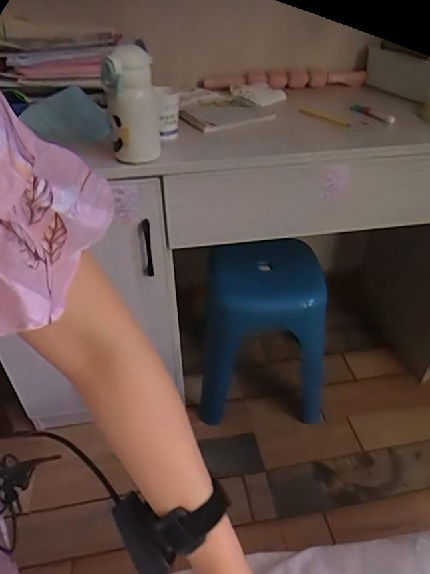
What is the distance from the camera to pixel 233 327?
144.0 cm

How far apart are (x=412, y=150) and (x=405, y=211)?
0.146 meters

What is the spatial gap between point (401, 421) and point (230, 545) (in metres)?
0.996

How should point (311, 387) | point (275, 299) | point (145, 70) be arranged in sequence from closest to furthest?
point (145, 70), point (275, 299), point (311, 387)

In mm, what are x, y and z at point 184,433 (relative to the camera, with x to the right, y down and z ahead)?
(-24, 116, 331)

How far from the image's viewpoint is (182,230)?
841 mm

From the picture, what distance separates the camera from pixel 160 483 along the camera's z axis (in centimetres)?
32.7

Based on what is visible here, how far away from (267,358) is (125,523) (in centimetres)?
107.4

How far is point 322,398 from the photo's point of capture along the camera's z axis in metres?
1.248

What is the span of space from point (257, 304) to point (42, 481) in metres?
0.718

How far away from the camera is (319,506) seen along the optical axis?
1.020 m

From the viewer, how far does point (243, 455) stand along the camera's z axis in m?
1.104

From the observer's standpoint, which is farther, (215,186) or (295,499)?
(295,499)

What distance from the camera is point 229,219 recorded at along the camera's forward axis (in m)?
0.797

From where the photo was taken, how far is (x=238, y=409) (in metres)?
1.225

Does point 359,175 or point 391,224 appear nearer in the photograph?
point 359,175

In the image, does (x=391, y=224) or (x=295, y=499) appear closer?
(x=391, y=224)

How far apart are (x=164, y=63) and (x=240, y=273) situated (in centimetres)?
56.9

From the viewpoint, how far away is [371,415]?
119.9 cm

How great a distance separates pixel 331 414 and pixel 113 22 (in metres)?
1.223

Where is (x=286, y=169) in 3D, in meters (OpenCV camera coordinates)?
(0.128, -0.210, 0.741)

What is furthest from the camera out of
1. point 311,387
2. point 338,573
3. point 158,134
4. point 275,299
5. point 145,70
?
point 311,387

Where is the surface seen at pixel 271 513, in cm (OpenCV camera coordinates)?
(13.5, 54.3, 99.5)
